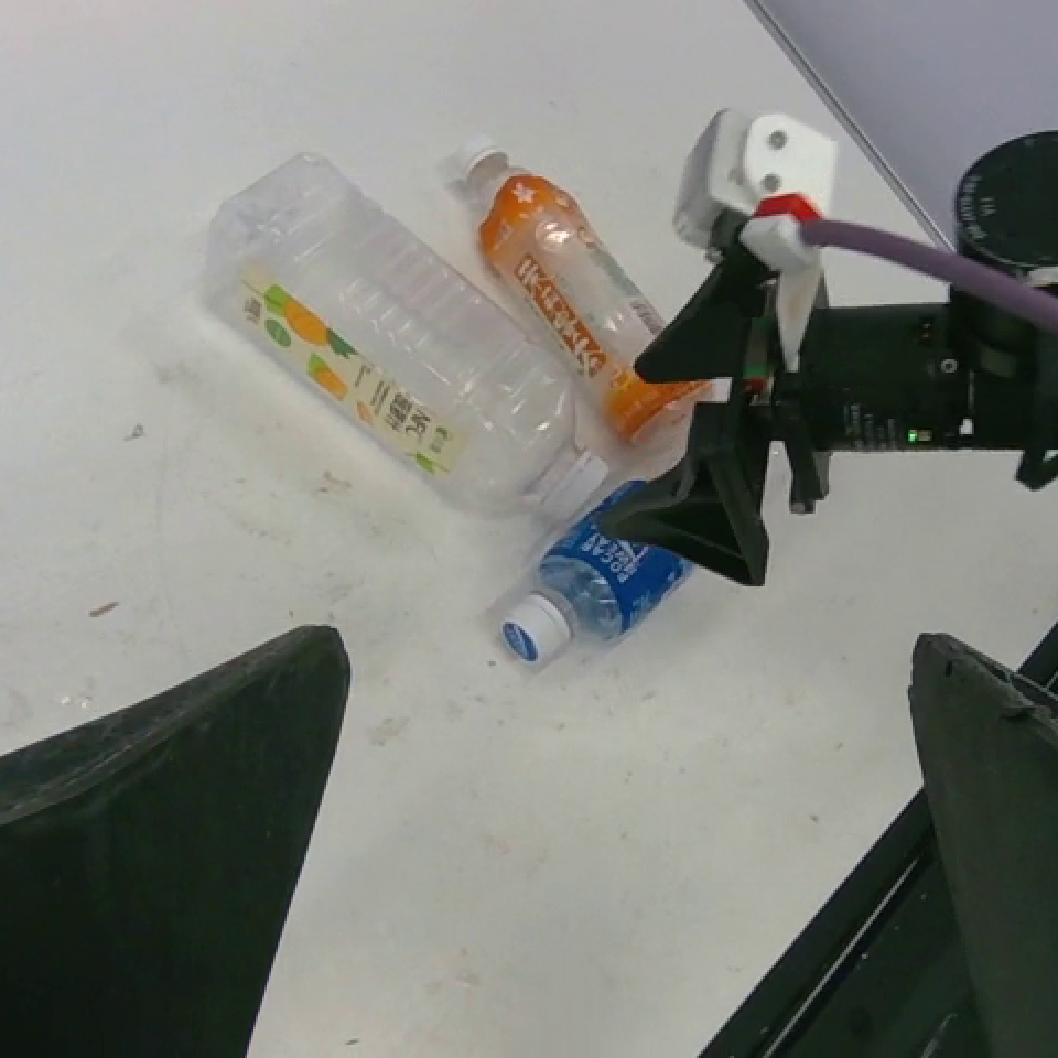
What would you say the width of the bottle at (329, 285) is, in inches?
About 3.7 inches, judging by the image.
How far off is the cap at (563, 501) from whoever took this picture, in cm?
51.6 centimeters or so.
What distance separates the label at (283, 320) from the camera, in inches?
The label at (283, 320) sits about 18.9 inches away.
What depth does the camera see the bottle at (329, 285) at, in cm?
46.7 centimeters, roughly.
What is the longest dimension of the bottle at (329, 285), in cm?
Somewhere around 22.8 centimeters.
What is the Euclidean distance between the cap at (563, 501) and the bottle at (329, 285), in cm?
I get 15.9 centimeters.
